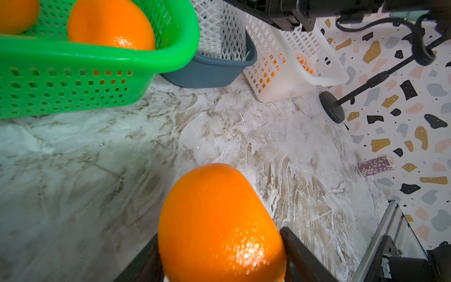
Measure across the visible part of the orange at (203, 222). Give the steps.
Actual span ≈ 5.7 cm
Opposite edges: (159, 222), (273, 222)
Span in the image = 273 - 159 = 114 px
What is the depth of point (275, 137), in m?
0.306
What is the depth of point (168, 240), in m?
0.071
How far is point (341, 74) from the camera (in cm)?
36.6
